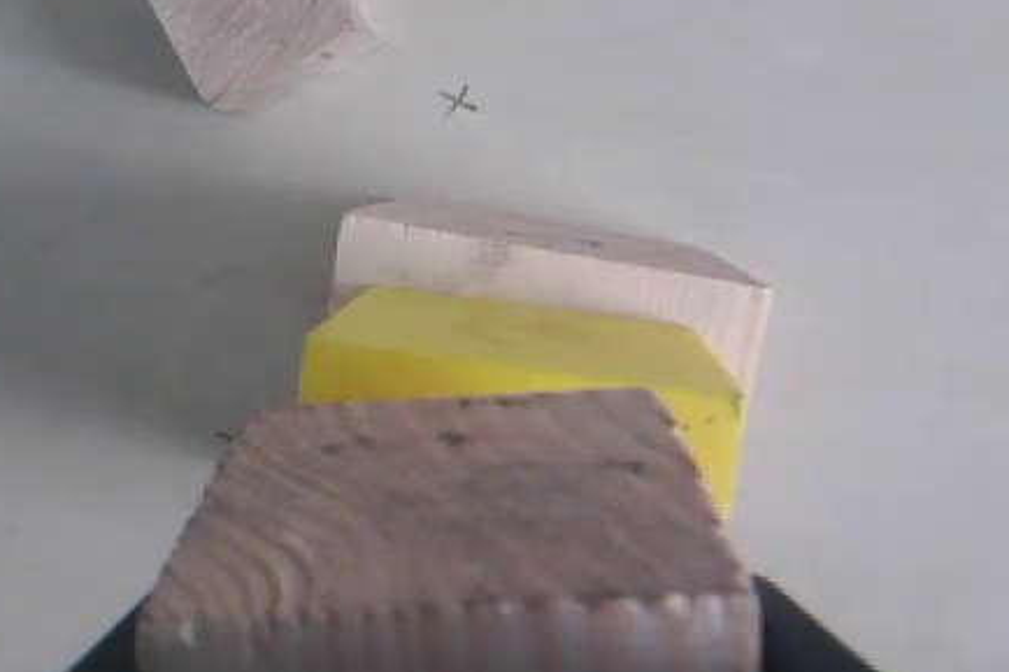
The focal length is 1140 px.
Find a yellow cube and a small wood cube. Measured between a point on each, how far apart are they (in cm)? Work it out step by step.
Yellow cube: pixel (396, 342), depth ≈ 16.1 cm
Small wood cube: pixel (391, 240), depth ≈ 21.4 cm
Offset across the image ≈ 1.9 cm
Depth offset = 21.4 - 16.1 = 5.3 cm
Distance = sqrt(offset across the image^2 + depth offset^2) = sqrt(1.9^2 + 5.3^2) = 5.6 cm
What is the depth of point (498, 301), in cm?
20.9
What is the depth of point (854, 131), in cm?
28.0
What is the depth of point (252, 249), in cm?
29.7
